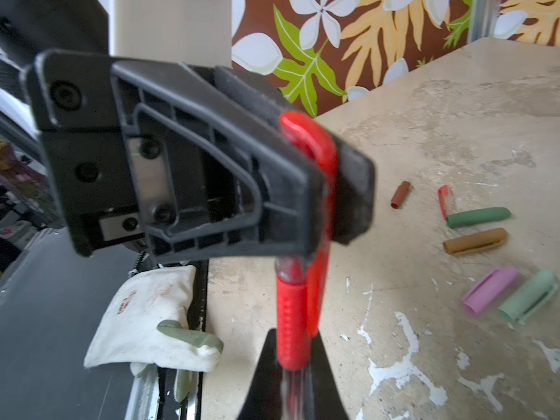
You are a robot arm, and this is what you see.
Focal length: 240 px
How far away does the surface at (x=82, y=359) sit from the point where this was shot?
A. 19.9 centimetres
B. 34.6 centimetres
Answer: B
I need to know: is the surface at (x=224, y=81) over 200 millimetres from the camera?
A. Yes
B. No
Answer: B
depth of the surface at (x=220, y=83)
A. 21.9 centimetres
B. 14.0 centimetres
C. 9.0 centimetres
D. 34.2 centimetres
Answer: C
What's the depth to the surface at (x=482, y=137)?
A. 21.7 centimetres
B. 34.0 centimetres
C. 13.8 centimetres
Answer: B
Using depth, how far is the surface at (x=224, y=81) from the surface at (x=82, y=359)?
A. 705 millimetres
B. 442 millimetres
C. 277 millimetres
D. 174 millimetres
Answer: B
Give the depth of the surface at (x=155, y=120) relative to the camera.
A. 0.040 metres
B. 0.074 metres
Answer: B
